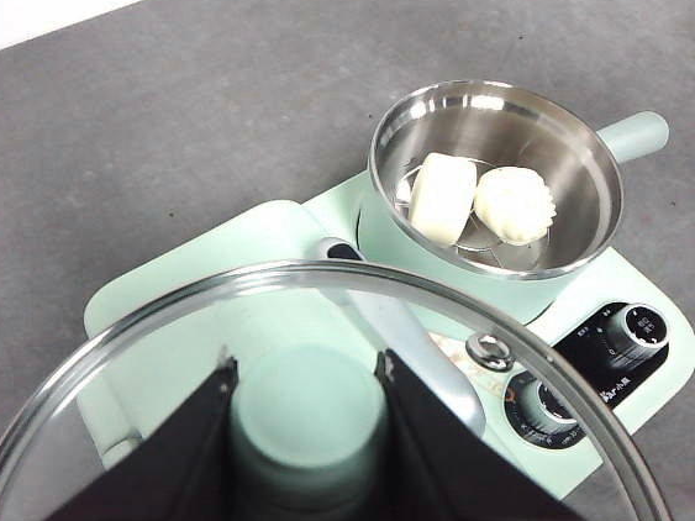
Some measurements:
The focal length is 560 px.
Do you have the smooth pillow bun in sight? yes
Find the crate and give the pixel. no crate in this image
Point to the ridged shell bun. (514, 204)
